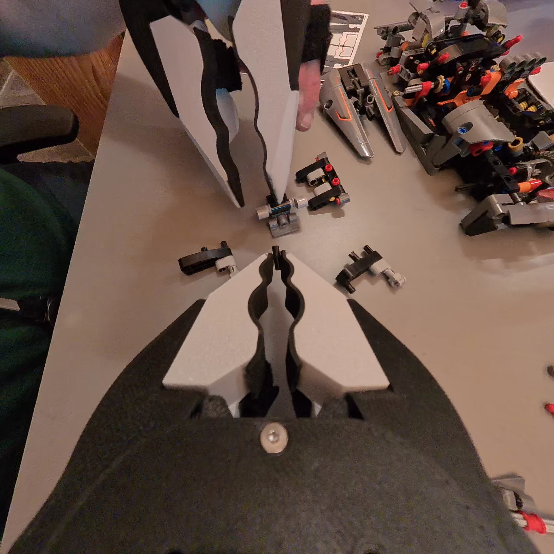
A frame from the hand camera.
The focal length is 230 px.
What's the distance to pixel <154, 254> from the camera position? Reply in plain English.
I'd estimate 193 mm.
Along the camera's depth axis, how much farther is pixel <5, 127> than pixel <266, 207>? Reply in plain English.
I'd say 169 mm.
How far is pixel <5, 127> to pixel <245, 321>? Reply in plain English.
Straight line: 540 mm.
Depth ordering question: pixel <107, 236> in front of pixel <52, 201> relative to the camera?
Yep
Give me the depth of pixel <493, 289>. Reply in plain English.
169 mm, roughly.
From the camera, how far is pixel <245, 321>? Reply in plain English.
Depth: 84 mm.
Taking depth into account, what's the distance between pixel <154, 254> and pixel <493, 289>? Reply in plain English.
262 mm
